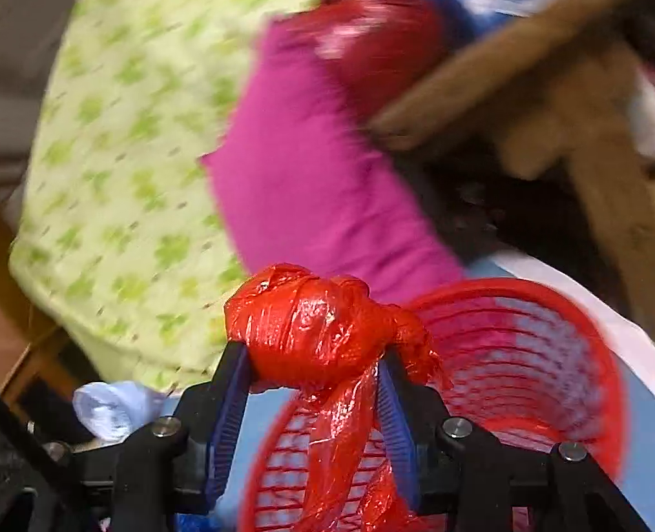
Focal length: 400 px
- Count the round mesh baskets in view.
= One basket
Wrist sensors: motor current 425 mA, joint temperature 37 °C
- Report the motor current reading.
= 425 mA
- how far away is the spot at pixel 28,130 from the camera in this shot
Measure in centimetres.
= 283.7
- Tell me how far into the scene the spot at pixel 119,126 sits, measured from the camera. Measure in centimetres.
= 104.3
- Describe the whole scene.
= A black gripper holds a crumpled red plastic bag above a red mesh basket. Behind it are a magenta cushion or pillow and a pale green fabric with a leafy pattern. Wooden pieces are visible at the upper right, and the background is slightly blurry.
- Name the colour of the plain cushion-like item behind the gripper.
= It is magenta pink.
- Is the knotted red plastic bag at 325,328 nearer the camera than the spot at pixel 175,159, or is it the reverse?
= knotted red plastic bag at 325,328
